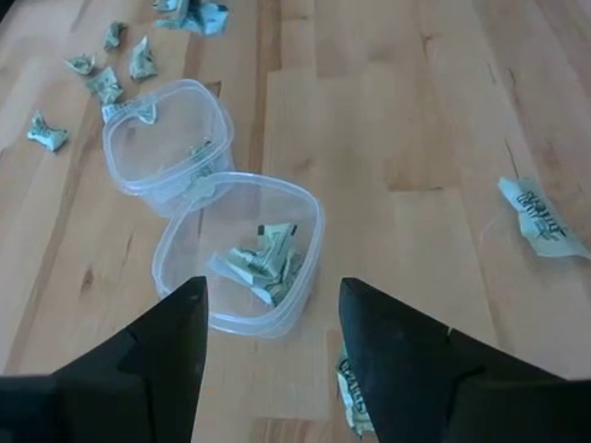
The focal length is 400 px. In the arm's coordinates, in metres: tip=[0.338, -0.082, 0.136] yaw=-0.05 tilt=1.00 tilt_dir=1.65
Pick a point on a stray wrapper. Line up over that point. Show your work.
Stray wrapper: at (553, 240)
Going straight down, the gripper lands at: (306, 402)
Offset right in the picture ~ 0.141 m
Offset up in the picture ~ 0.070 m
Picture right, in the arm's axes = (cos(yaw), sin(yaw)) = (cos(-0.05), sin(-0.05)) = (0.999, -0.050)
Picture up, in the arm's axes = (-sin(yaw), cos(yaw)) = (0.050, 0.999)
Move = offset right * picture right + offset up * picture up = 0.141 * (0.999, -0.050) + 0.070 * (0.050, 0.999) = (0.144, 0.063) m
New position = tip + move = (0.338, -0.082) + (0.144, 0.063) = (0.482, -0.019) m
Length of the move = sqrt(0.144**2 + 0.063**2) = 0.157 m
Lined up before moving (within 0.02 m)? 0.157 >= 0.02, so no
